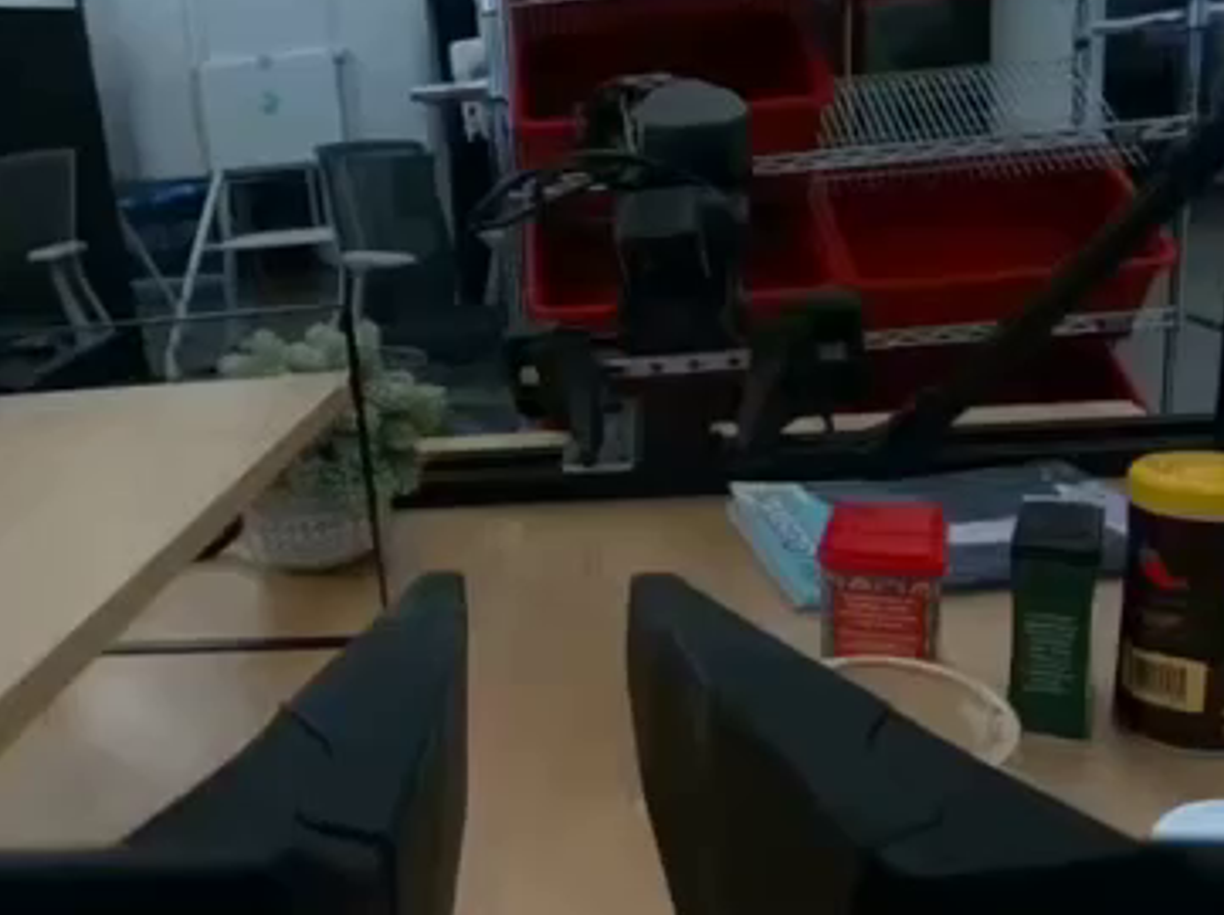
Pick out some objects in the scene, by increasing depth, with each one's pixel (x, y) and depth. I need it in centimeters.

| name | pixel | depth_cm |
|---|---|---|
| red spice tin | [883, 567] | 43.4 |
| potted plant | [313, 516] | 64.9 |
| red plastic bin | [937, 249] | 214.3 |
| metal wire shelf | [1001, 120] | 223.7 |
| black office chair | [384, 198] | 327.3 |

